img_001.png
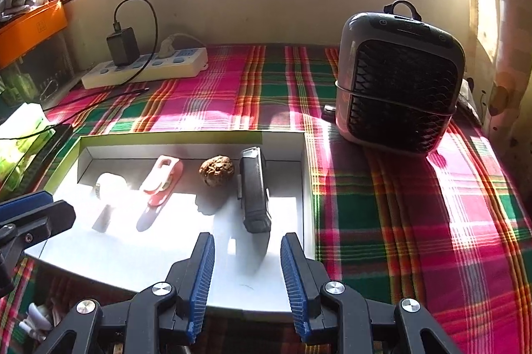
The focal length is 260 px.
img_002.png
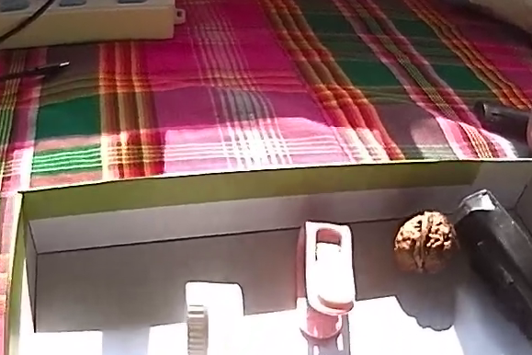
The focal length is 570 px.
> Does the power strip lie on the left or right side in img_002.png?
left
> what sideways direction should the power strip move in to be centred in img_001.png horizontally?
right
